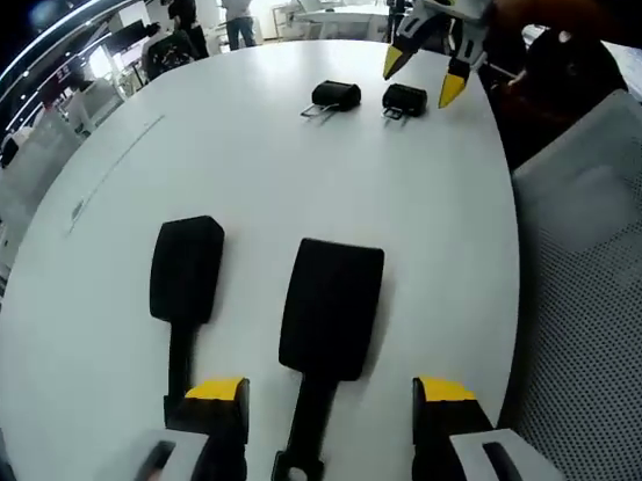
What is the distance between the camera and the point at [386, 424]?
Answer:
10.9 centimetres
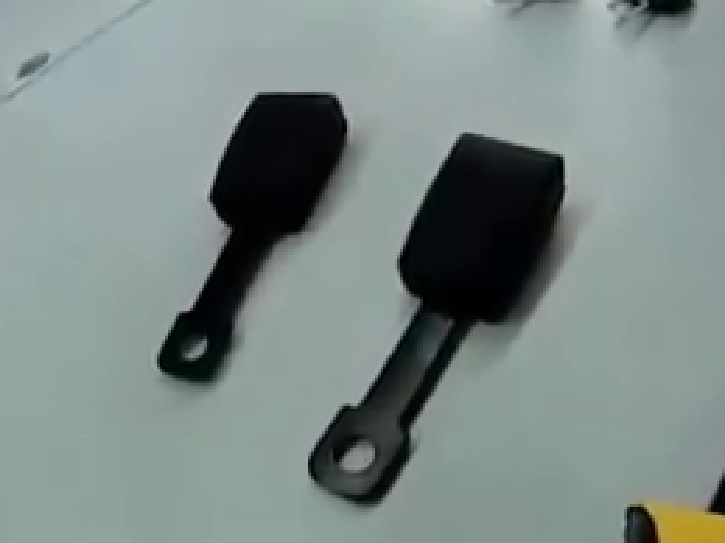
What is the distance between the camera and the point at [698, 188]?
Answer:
24.6 centimetres
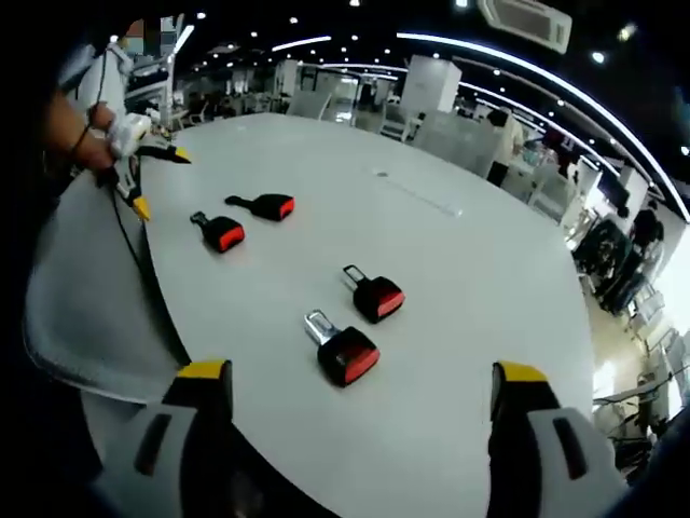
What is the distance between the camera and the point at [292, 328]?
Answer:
24.1 centimetres
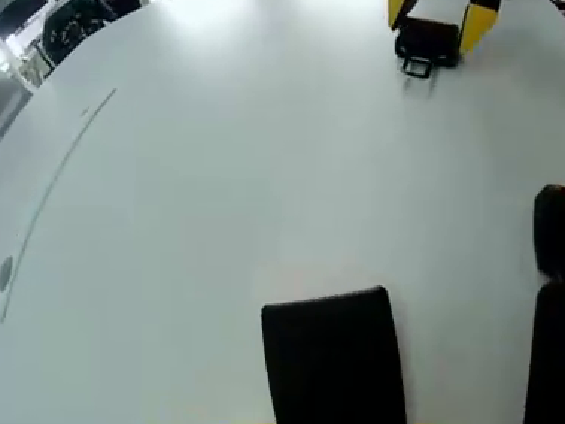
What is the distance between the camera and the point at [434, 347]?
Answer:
11.6 centimetres
